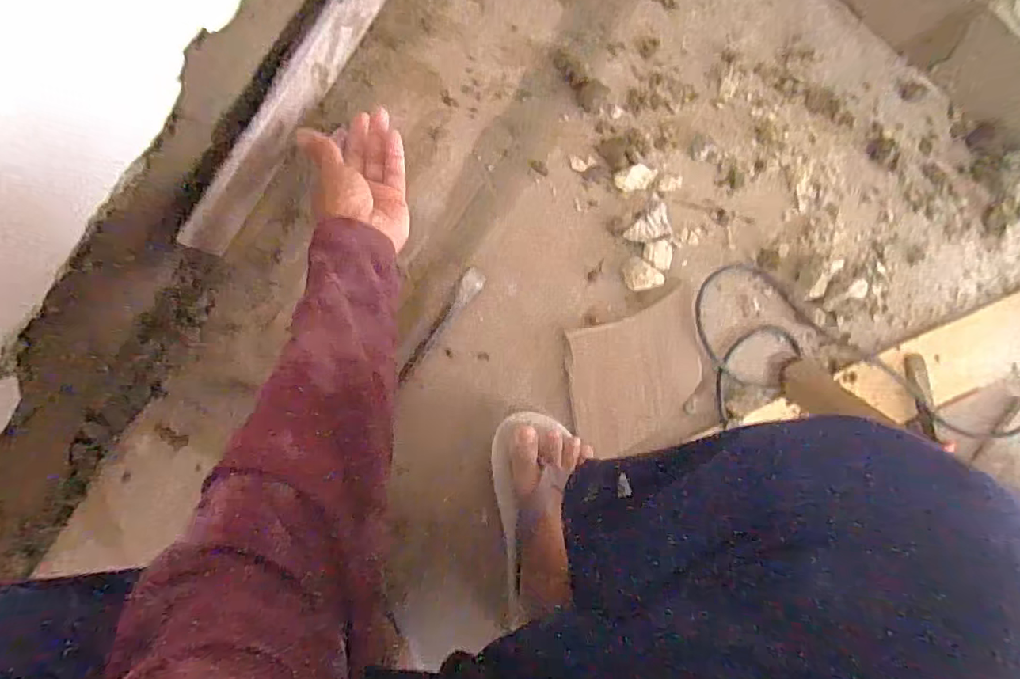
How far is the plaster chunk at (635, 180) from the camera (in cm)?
54.8
